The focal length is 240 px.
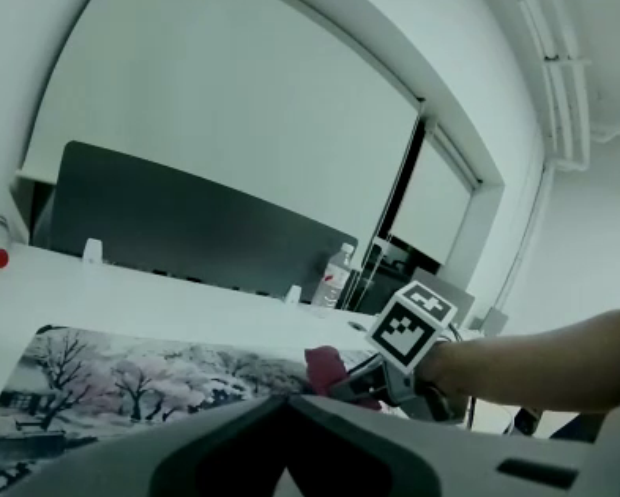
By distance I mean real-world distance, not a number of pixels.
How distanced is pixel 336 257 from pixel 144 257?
500mm

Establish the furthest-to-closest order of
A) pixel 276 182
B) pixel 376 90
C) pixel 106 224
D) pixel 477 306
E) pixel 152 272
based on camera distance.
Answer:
pixel 477 306, pixel 376 90, pixel 276 182, pixel 152 272, pixel 106 224

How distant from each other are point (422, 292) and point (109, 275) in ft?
1.885

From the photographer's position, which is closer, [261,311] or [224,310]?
[224,310]

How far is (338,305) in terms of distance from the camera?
45.28 inches

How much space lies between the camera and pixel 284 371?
1.166ft

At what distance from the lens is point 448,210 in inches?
57.58

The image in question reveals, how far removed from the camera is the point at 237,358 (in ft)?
1.106

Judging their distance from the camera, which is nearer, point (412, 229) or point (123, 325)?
point (123, 325)

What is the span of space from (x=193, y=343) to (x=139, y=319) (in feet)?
0.334

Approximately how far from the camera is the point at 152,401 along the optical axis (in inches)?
7.57

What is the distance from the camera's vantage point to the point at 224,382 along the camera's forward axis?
0.904 ft

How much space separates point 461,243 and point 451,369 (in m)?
1.617

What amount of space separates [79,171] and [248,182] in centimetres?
46.9

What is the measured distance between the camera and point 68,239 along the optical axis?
375mm

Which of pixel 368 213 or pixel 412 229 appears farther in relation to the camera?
pixel 412 229

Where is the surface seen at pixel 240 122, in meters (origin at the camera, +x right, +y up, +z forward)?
(-0.203, 0.390, 0.679)

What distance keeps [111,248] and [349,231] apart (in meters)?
0.837

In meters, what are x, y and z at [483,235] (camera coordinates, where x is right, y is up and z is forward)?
(1.176, 0.113, 1.463)

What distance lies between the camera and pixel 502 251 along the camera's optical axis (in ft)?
5.656

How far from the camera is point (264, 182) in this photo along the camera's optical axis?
2.517 feet

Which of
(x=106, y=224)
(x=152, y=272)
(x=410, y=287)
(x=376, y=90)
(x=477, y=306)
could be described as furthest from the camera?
(x=477, y=306)

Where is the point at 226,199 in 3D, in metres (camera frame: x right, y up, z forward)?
(-0.192, 0.117, 0.533)
